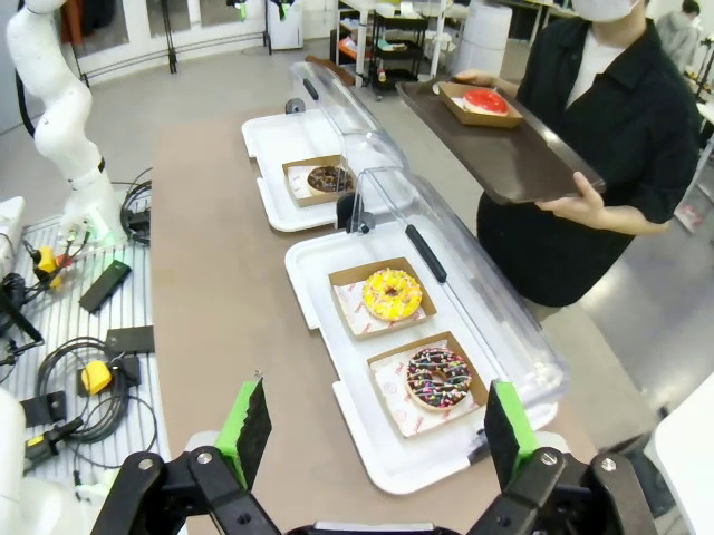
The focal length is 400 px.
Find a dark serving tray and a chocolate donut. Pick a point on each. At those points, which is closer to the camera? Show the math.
Dark serving tray: at (524, 164), depth ≈ 62.7 cm
Chocolate donut: at (437, 372), depth ≈ 55.1 cm
Comparison: 55.1 < 62.7
Closer: chocolate donut
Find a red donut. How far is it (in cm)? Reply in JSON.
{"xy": [482, 100], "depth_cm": 71.6}
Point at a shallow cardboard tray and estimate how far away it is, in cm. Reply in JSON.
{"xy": [358, 273], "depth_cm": 68.4}
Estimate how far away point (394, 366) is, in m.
0.574
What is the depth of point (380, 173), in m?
0.710
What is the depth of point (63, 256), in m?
0.836
